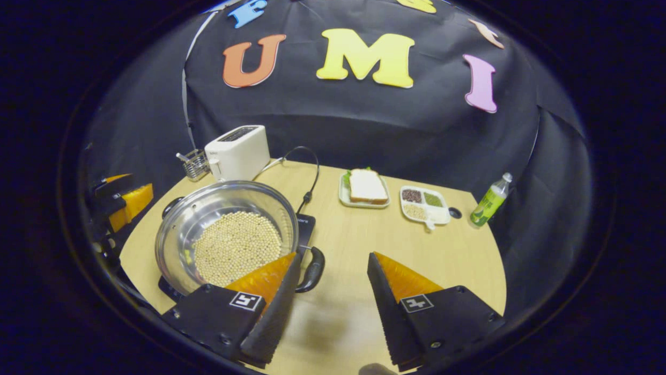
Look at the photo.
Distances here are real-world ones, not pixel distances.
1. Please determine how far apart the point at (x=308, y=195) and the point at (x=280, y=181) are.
Just about 14.0 centimeters.
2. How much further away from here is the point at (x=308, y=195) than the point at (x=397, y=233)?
Around 7.2 centimeters, I think.
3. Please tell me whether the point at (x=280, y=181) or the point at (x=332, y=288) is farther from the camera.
The point at (x=280, y=181) is more distant.
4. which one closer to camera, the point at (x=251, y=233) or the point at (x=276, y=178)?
the point at (x=251, y=233)
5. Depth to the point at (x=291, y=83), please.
Close to 54.1 centimeters.
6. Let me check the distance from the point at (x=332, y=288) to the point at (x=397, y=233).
I get 22.8 centimeters.
